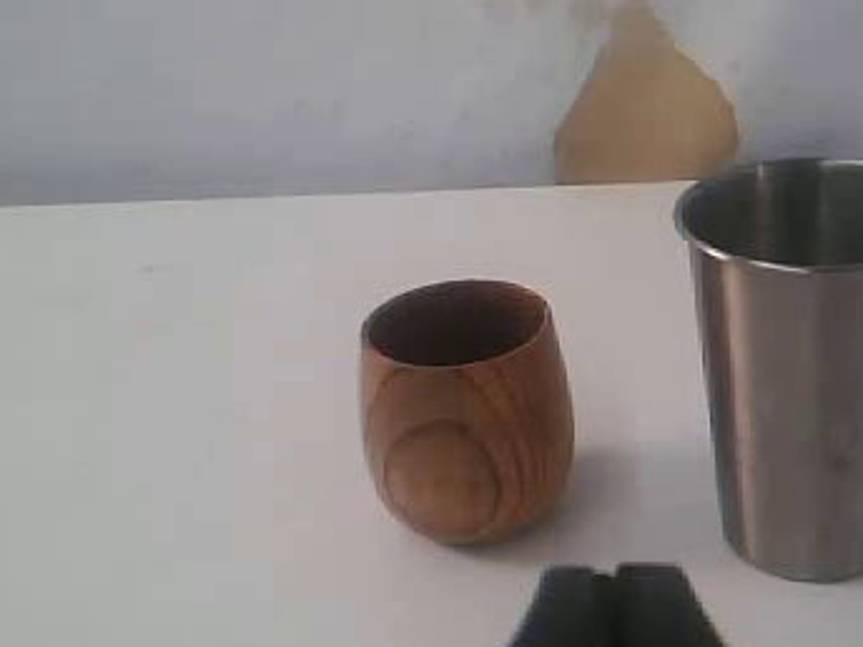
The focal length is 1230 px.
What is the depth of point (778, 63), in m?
0.693
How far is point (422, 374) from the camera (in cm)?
37.9
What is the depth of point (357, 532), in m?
0.430
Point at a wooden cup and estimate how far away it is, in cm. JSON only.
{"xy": [462, 374], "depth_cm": 37.8}
